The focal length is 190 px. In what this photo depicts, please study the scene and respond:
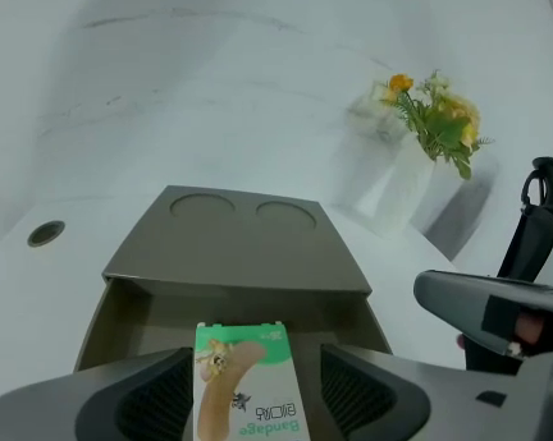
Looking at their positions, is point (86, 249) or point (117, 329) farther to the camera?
point (86, 249)

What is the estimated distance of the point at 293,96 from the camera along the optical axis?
300mm

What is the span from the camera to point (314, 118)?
0.33 meters

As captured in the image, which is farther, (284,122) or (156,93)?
(284,122)

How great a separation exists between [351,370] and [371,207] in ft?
1.54

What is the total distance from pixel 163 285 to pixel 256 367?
9.1 cm

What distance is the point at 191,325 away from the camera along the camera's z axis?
0.13 m

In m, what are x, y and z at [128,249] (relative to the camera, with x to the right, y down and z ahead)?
(-0.127, 0.021, 0.138)

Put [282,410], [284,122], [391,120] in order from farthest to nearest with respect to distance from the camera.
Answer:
1. [391,120]
2. [284,122]
3. [282,410]

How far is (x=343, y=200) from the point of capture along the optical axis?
17.22 inches

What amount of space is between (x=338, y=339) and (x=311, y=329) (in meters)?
0.03

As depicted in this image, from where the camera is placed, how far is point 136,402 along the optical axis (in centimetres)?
3.4

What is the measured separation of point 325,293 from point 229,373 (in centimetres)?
9.8

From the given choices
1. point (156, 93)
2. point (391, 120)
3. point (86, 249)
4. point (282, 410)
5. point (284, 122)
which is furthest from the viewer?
point (391, 120)

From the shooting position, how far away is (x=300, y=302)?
162 millimetres

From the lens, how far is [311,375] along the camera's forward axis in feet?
0.40

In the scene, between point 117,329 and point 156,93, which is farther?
point 156,93

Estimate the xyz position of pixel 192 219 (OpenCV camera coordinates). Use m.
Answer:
(-0.089, -0.003, 0.197)

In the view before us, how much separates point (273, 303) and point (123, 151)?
33.1cm

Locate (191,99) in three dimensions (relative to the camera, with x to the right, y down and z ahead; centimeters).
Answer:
(-12.3, -18.8, 26.2)

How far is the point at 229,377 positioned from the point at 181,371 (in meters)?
0.05

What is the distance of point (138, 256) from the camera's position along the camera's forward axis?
13.6cm

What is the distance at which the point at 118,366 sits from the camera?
45 millimetres
